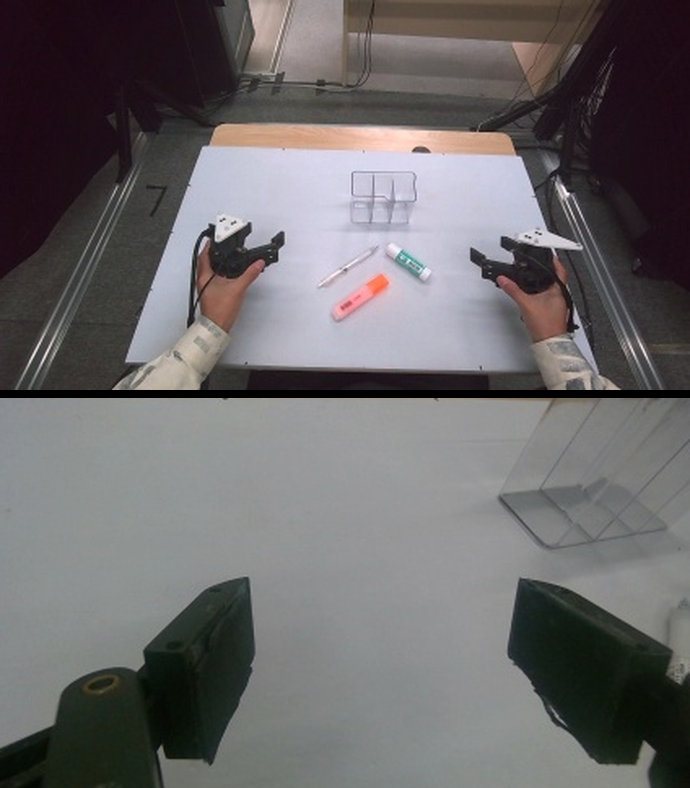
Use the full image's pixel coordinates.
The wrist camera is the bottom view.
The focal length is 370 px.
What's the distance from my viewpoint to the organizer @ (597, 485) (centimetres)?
~20.1 centimeters.

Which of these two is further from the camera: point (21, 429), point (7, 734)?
Point (21, 429).

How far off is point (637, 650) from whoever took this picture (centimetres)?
~6.6 centimeters.

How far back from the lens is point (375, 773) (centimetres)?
~13.4 centimeters.

